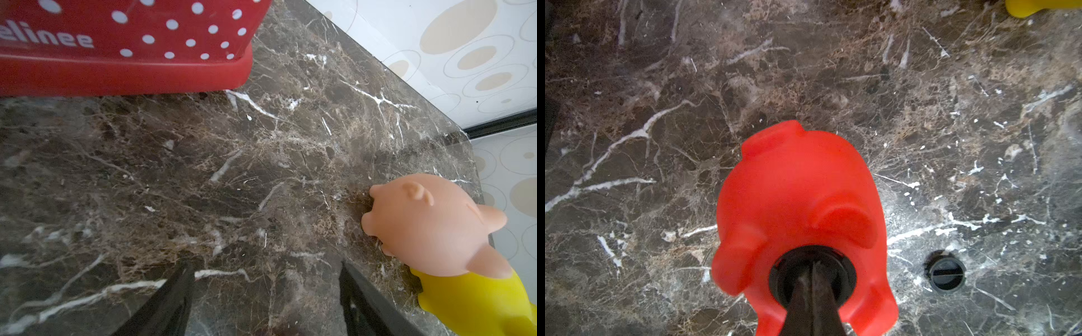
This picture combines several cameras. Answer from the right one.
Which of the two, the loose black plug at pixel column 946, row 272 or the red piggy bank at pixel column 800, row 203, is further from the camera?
The loose black plug sits farther back.
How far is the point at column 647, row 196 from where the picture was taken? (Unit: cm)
Roughly 19.5cm.
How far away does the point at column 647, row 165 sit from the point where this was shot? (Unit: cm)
19.2cm from the camera.
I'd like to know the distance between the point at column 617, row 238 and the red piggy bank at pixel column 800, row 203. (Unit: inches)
9.7in or so.
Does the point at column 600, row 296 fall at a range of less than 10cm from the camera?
Nope
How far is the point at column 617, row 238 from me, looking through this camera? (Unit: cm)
The depth is 20.2cm.
